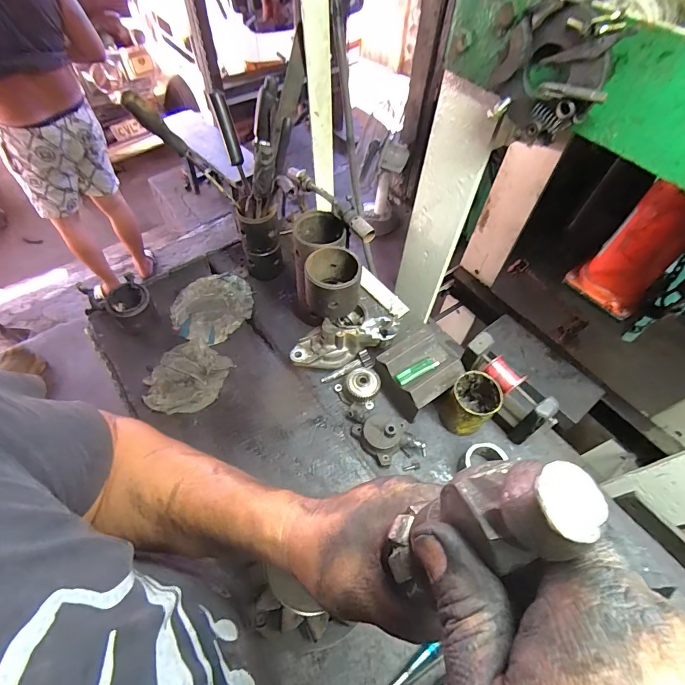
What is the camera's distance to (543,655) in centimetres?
9.9

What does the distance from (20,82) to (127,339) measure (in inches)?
49.00

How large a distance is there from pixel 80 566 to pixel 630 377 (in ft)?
6.350

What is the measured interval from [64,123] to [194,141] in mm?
935

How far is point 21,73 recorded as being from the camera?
1304 mm

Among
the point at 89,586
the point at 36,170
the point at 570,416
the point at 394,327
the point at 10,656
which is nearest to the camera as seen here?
the point at 10,656

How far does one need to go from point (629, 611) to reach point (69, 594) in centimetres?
24.0

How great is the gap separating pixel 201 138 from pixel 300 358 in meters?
2.142

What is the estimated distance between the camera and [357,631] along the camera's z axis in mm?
528

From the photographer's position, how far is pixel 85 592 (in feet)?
0.654

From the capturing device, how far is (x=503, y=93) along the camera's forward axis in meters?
0.537

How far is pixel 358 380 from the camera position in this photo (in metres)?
0.693

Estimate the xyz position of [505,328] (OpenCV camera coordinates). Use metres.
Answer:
(0.433, -0.037, 1.010)

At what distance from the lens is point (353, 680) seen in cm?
50.3

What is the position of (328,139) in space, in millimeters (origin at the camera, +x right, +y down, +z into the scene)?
(-27, -381, 711)

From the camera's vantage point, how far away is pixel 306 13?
537 mm

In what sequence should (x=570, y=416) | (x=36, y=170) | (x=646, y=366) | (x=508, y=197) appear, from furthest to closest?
(x=646, y=366) > (x=36, y=170) > (x=508, y=197) > (x=570, y=416)

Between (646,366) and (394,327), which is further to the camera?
(646,366)

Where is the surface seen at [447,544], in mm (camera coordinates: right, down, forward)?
(38, 73, 137)

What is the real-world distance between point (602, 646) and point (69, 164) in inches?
81.49

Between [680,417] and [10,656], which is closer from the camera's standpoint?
[10,656]

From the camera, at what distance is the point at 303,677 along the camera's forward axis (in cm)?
50.2

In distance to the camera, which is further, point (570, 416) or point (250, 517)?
point (570, 416)
